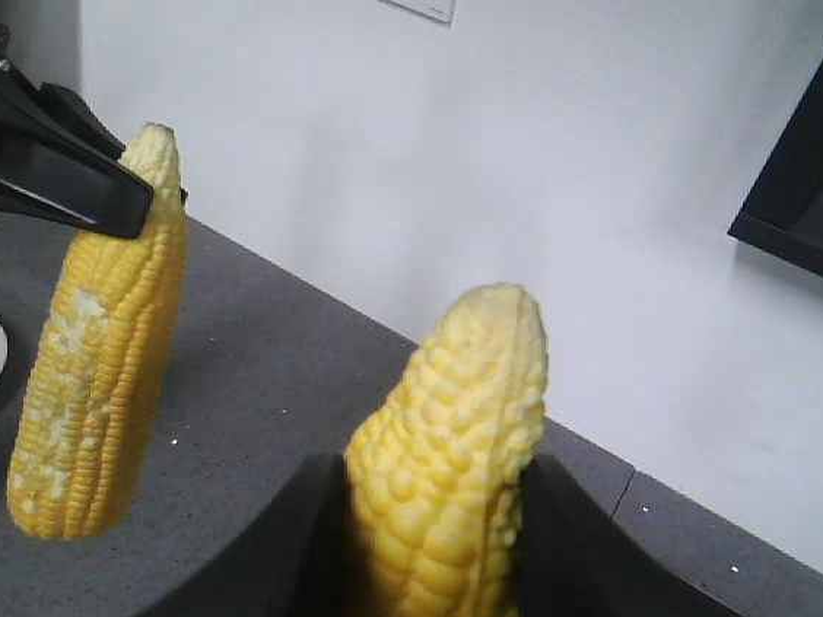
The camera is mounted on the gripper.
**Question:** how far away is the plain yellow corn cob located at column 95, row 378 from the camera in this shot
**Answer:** 29.3 cm

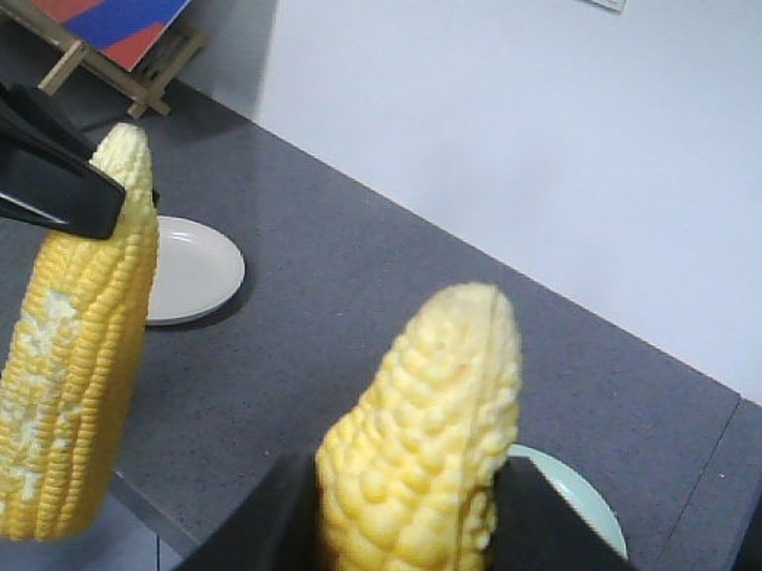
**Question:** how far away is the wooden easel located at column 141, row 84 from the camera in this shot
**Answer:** 105.5 cm

